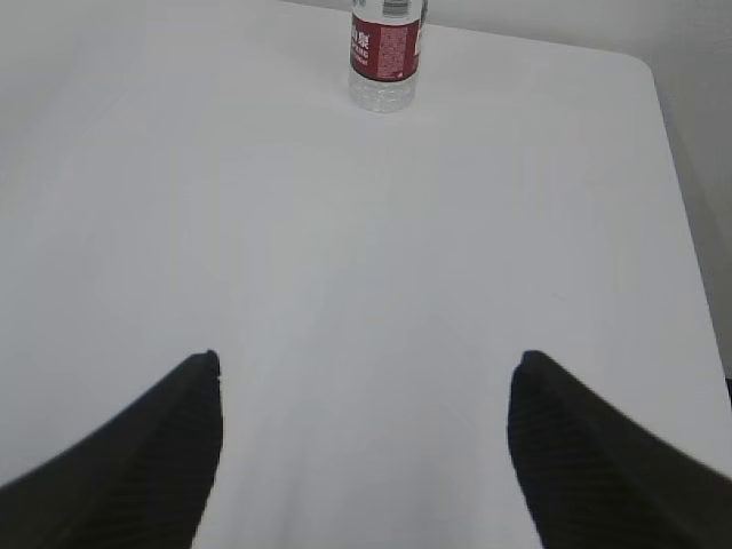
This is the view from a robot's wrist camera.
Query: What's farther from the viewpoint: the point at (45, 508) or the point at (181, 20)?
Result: the point at (181, 20)
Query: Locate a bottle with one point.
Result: (387, 58)
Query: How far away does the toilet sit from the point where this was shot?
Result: not in the image
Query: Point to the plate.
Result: can't see any plate
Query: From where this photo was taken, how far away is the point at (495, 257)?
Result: 42.3 centimeters
